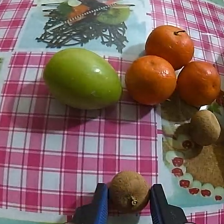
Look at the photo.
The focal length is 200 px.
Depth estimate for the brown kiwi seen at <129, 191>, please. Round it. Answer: The photo places the brown kiwi seen at <129, 191> at a depth of 11 cm.
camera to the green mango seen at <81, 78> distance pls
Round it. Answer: The distance between the lens and the green mango seen at <81, 78> is 12 cm.
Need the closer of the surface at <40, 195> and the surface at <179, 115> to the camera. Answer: Of the surface at <40, 195> and the surface at <179, 115>, nearest the camera position is the surface at <40, 195>.
